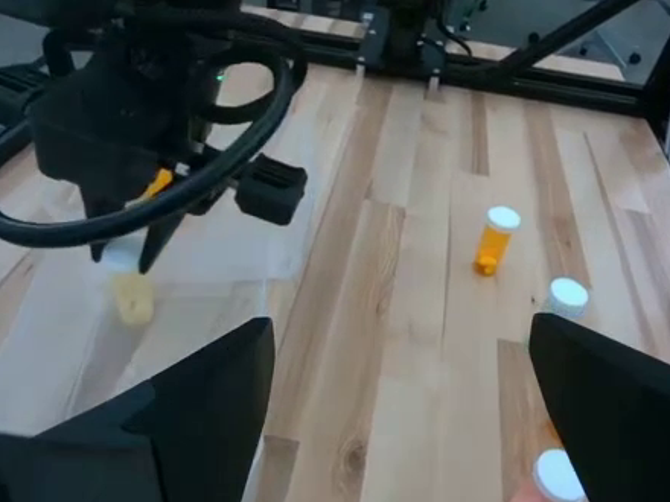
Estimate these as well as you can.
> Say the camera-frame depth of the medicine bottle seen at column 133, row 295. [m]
0.398 m.
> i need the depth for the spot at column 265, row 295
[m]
0.410 m.
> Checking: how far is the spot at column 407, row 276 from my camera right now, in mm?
439 mm.
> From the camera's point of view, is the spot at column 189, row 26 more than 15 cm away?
Yes.
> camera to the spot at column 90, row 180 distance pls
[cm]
22.7 cm.
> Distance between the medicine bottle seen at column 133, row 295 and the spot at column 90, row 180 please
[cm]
19.0 cm.
